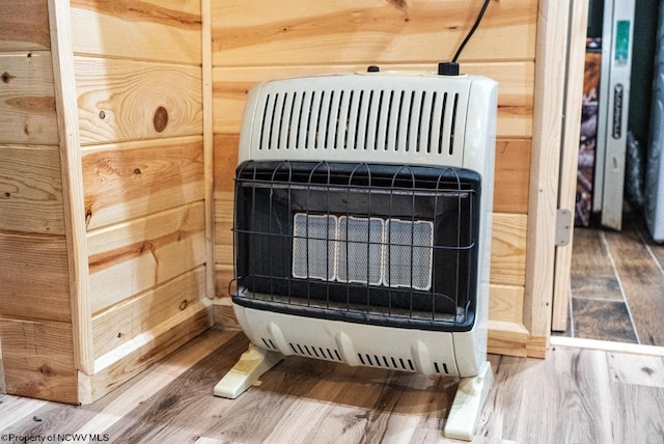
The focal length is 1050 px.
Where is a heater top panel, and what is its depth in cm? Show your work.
Location: (371, 120)
Edge pixels: (243, 122), (494, 118)
Size in the image = sqrt((494 - 243)^2 + (122 - 118)^2) = 251 px
Real size: about 47.9 cm
Depth = focal length * real size / size in the image = 1050 * 47.9 / 251 = 200.4 cm
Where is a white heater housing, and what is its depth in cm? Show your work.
Location: (365, 141)
Edge pixels: (359, 362), (378, 73)
Size in the image = sqrt((378 - 359)^2 + (362 - 73)^2) = 290 px
Real size: about 55.8 cm
Depth = focal length * real size / size in the image = 1050 * 55.8 / 290 = 202.0 cm
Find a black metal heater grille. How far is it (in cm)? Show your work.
Location: (358, 242)
Edge pixels: (236, 229), (476, 254)
Size in the image = sqrt((476 - 236)^2 + (254 - 229)^2) = 241 px
Real size: about 46.7 cm
Depth = focal length * real size / size in the image = 1050 * 46.7 / 241 = 203.5 cm
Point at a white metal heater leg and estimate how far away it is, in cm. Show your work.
Location: (469, 404)
Edge pixels: (453, 438), (488, 361)
Size in the image = sqrt((488 - 453)^2 + (438 - 361)^2) = 85 px
Real size: about 16.1 cm
Depth = focal length * real size / size in the image = 1050 * 16.1 / 85 = 198.9 cm
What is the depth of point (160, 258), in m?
2.316
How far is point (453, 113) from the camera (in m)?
1.959
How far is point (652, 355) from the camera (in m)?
2.356
